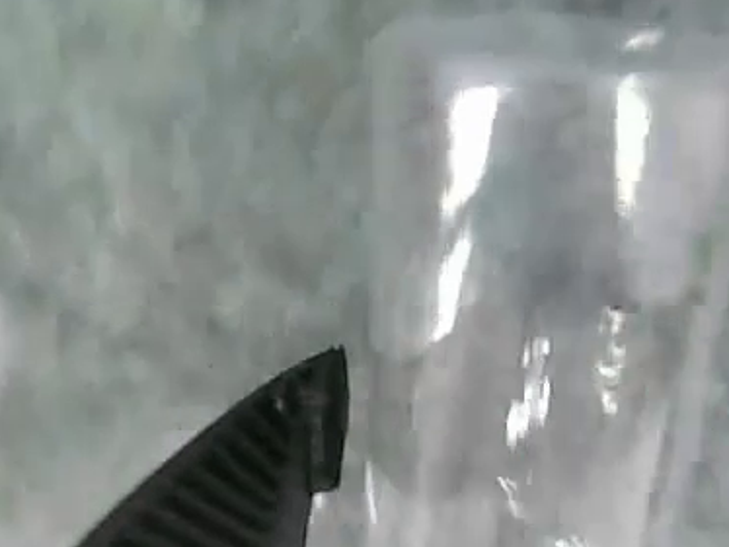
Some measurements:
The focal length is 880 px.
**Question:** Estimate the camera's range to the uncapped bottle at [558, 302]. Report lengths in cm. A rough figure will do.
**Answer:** Roughly 12 centimeters.

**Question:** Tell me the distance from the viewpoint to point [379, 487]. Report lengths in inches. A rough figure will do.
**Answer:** Roughly 6 inches.

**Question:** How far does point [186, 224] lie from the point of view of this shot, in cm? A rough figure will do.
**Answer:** Roughly 13 centimeters.

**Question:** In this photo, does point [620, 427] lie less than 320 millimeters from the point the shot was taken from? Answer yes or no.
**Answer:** Yes.

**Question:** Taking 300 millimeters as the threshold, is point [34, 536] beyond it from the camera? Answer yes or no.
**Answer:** No.

